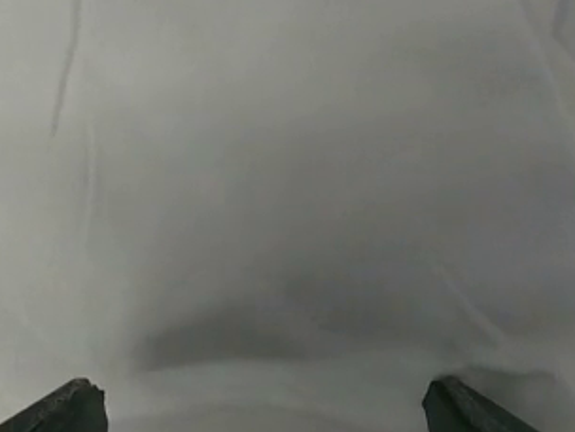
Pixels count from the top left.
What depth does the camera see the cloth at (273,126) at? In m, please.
approx. 0.14 m
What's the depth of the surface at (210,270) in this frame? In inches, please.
approx. 6 in
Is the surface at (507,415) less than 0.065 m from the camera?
no
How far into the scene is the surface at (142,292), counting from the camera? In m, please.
approx. 0.16 m
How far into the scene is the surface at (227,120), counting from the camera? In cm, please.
approx. 14 cm
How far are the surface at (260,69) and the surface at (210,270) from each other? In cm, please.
approx. 4 cm
